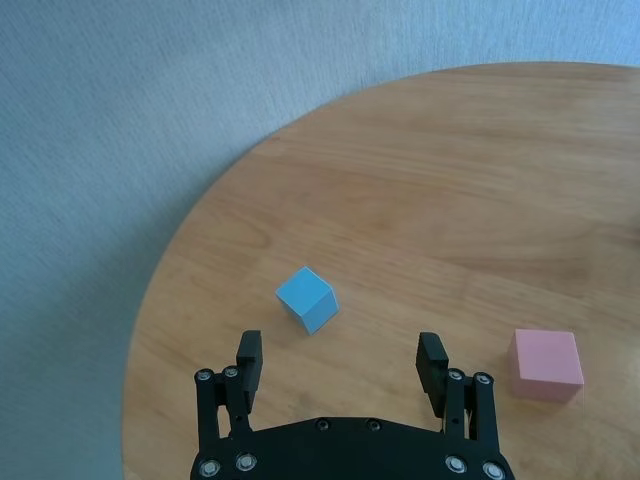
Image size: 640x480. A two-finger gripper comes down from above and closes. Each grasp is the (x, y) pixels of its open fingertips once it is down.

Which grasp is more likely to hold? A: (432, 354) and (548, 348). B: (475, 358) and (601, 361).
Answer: B

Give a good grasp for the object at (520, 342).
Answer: [[490, 366], [590, 376]]

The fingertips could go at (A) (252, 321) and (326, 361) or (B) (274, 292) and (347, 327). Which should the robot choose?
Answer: B

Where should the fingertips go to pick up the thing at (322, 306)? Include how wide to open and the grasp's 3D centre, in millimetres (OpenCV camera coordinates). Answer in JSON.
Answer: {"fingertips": [[283, 331], [335, 284]], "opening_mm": 53, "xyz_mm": [-4, 48, 295]}

